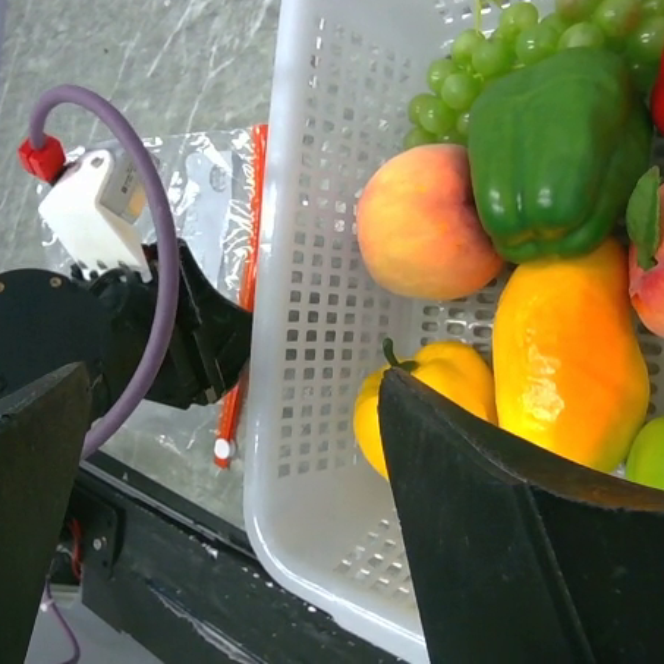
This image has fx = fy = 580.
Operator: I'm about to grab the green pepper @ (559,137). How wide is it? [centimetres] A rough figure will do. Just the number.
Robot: 8
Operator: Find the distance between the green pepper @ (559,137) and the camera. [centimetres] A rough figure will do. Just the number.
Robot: 23
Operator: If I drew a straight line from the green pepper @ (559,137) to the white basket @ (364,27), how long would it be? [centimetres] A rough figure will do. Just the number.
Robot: 14
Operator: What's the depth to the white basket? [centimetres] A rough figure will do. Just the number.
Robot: 32
